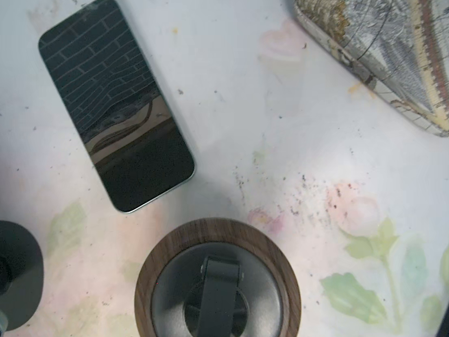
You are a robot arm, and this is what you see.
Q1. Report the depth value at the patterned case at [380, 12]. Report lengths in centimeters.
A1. Depth: 17.6 cm.

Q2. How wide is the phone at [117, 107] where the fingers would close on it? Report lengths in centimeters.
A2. That'd be about 7.1 cm.

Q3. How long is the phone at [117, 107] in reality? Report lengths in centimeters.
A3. About 14.9 cm.

